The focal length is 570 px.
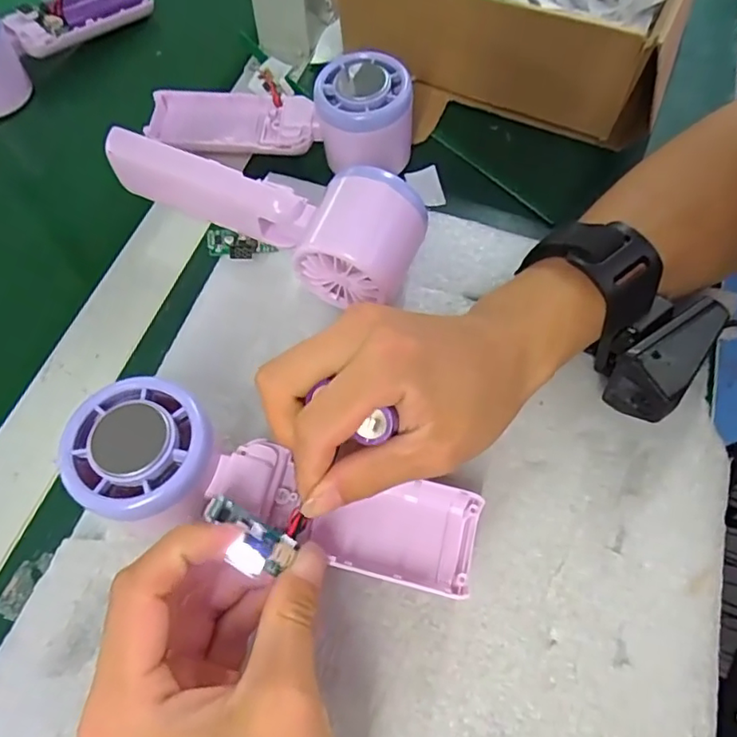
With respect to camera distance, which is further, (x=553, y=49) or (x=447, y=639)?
(x=553, y=49)

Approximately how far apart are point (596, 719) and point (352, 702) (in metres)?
0.096

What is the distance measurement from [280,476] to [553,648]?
0.439 ft

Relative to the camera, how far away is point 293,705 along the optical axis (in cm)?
16.8

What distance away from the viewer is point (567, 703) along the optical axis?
224 mm

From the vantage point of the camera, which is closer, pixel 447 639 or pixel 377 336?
pixel 377 336

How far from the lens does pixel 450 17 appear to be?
0.347 metres

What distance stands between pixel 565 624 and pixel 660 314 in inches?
5.72

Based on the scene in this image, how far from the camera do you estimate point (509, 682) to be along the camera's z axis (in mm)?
229

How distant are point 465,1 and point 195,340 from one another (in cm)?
25.2

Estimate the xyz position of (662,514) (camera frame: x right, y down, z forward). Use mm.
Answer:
(133, 66, 257)

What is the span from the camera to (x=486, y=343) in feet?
0.768

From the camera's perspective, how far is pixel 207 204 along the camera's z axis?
0.296 metres

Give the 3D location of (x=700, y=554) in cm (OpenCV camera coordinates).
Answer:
(14.6, 8.2, 24.9)

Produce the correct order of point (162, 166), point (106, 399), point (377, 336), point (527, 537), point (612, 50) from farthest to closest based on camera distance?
point (612, 50) → point (162, 166) → point (527, 537) → point (106, 399) → point (377, 336)

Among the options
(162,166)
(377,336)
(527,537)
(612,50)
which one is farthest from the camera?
(612,50)

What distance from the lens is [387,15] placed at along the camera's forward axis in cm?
36.5

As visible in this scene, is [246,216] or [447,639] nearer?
[447,639]

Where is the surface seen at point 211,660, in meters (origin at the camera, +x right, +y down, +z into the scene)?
(-0.057, 0.107, 0.207)

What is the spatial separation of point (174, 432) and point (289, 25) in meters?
0.324

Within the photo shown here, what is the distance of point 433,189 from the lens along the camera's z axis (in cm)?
35.8

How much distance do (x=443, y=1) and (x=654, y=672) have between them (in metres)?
0.368

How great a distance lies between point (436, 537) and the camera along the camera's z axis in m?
0.241
